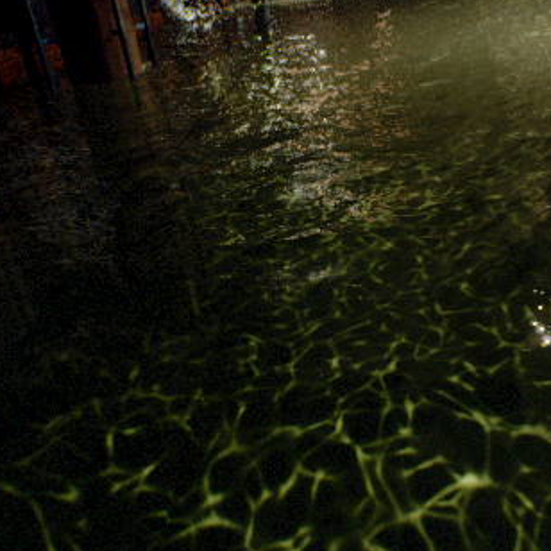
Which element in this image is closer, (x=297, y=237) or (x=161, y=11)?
(x=297, y=237)

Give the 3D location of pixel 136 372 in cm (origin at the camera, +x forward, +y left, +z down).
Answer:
(829, 188, 130)

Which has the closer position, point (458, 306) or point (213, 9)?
point (458, 306)

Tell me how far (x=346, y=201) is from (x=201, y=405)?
726 centimetres

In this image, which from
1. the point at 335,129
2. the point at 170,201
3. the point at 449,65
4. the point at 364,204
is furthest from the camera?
the point at 449,65

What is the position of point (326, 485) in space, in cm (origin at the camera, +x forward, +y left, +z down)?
(654, -59, 227)

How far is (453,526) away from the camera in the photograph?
585cm

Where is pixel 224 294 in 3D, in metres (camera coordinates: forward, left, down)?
(10.05, 0.84, 0.27)

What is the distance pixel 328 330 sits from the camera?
29.9 ft

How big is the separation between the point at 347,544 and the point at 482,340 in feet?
11.9

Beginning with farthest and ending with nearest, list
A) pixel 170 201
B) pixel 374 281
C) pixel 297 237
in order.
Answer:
pixel 297 237 > pixel 374 281 > pixel 170 201

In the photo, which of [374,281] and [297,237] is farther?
[297,237]

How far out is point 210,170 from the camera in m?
15.4

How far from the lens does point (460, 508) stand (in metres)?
6.00

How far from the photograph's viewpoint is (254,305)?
9810 millimetres

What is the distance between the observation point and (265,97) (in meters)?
24.1

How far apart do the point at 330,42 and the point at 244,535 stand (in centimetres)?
2915

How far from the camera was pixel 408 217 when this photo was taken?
11.8 meters

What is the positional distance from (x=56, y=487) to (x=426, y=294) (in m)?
6.01

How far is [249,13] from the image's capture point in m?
30.1

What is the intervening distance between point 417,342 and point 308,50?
85.4ft

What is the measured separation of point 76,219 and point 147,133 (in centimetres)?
331

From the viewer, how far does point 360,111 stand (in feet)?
66.3
